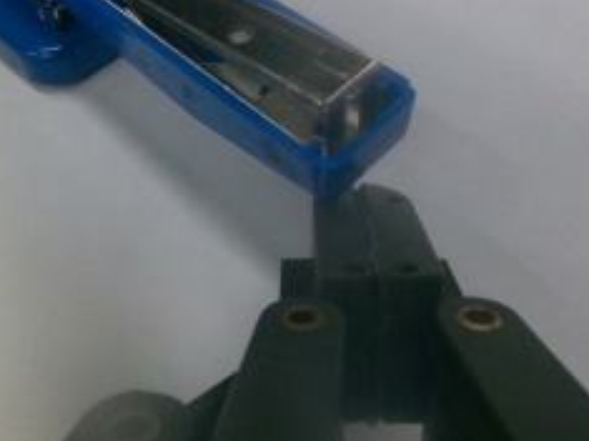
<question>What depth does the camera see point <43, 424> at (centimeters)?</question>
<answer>Point <43, 424> sits about 10.3 cm away.</answer>
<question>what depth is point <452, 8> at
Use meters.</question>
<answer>Roughly 0.154 m.</answer>
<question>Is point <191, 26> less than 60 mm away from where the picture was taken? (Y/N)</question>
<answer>N</answer>
